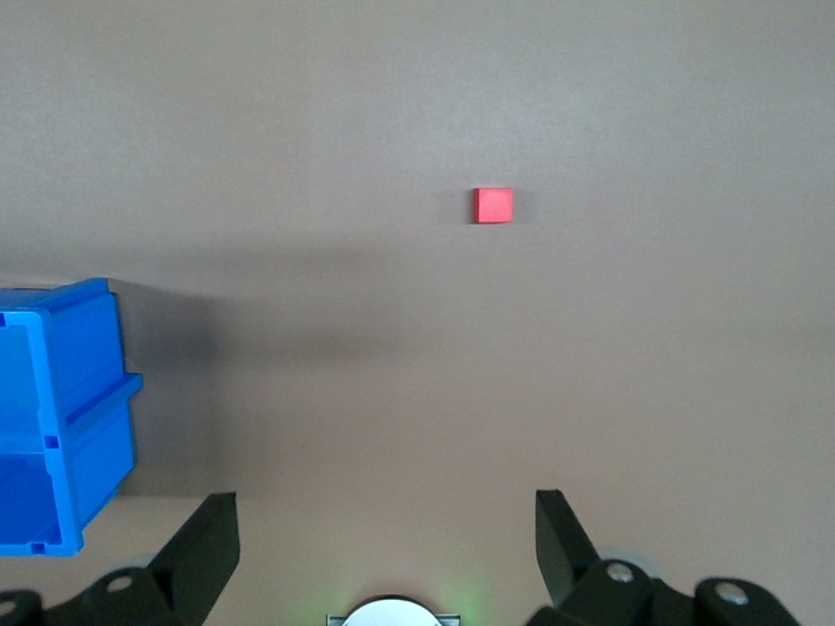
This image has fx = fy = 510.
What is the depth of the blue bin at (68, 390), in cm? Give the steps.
True span ≈ 26.2 cm
Edge pixels: (71, 286), (71, 554)
Apparent span = 554 − 286 = 268 px
Distance from the camera = focal length × true span ÷ apparent span = 510 × 26.2 ÷ 268 = 49.9 cm
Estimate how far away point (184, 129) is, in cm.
53.1
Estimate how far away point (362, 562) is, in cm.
67.6
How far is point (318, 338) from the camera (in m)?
0.594
